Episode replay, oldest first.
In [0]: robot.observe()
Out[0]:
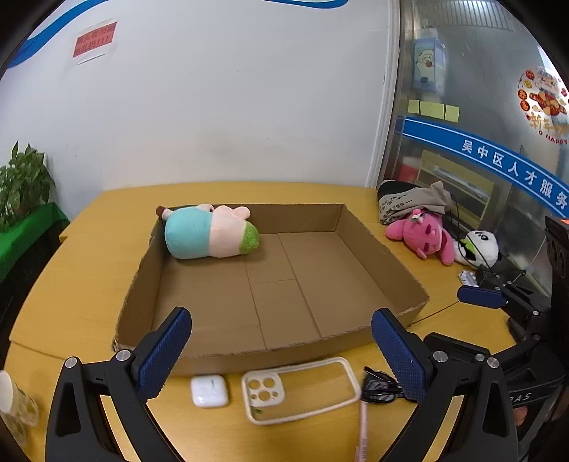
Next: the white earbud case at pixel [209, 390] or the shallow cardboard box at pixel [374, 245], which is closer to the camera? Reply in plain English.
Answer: The white earbud case is closer to the camera.
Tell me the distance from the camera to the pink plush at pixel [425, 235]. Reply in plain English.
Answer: Depth: 507 mm.
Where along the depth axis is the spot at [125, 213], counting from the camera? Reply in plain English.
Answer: 567 mm, roughly.
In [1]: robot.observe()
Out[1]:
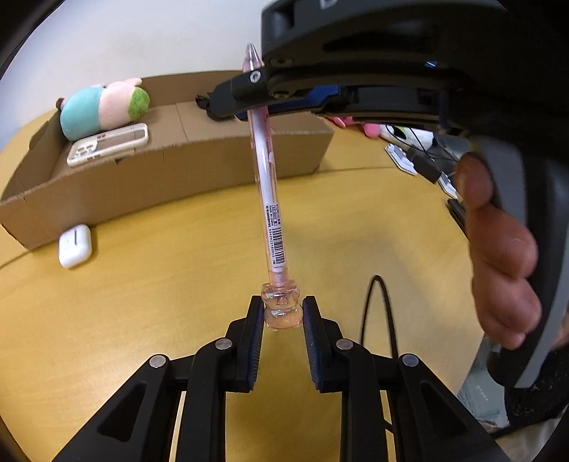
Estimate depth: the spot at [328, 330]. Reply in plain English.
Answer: Roughly 86 mm.
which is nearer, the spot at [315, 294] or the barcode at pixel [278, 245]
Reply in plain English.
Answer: The barcode at pixel [278, 245], I think.
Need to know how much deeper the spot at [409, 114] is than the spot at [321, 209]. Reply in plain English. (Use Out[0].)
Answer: By about 289 mm.
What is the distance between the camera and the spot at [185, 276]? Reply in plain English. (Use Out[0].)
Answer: 375 mm or so.
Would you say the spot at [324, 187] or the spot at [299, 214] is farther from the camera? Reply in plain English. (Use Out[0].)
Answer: The spot at [324, 187].
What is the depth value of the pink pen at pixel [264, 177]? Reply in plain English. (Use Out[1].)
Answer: Roughly 96 mm from the viewpoint.
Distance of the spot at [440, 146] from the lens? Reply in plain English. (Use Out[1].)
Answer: It's about 535 mm away.
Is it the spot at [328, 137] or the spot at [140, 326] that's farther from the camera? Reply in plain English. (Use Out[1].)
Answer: That's the spot at [328, 137].
